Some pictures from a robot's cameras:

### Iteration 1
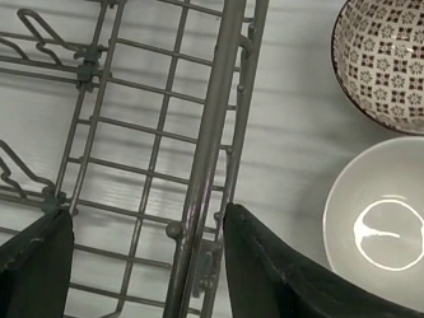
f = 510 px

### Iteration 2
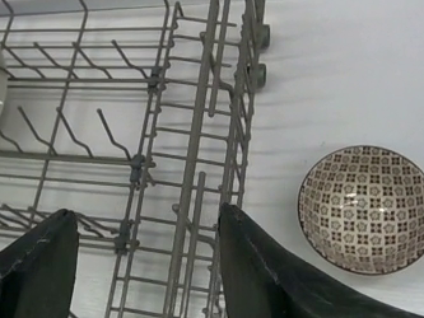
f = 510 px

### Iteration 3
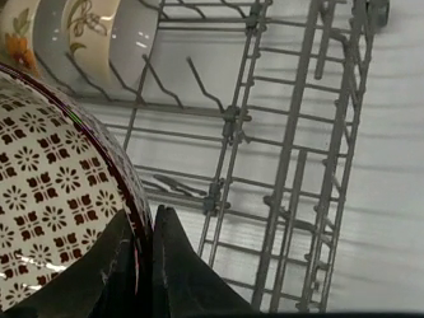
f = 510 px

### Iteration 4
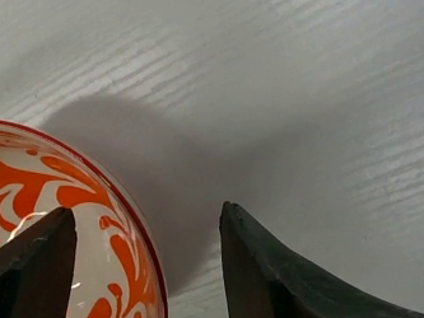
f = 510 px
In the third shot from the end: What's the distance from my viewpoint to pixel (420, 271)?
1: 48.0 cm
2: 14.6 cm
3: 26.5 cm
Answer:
1
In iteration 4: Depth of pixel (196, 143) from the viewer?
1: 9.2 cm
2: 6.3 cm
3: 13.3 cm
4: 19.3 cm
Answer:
4
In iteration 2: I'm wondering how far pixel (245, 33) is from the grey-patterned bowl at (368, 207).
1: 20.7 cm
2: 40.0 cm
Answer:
1
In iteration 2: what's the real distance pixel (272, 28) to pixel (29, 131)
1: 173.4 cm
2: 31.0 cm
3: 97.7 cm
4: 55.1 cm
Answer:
2
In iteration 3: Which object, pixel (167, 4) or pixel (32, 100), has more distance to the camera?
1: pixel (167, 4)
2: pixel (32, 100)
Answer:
1
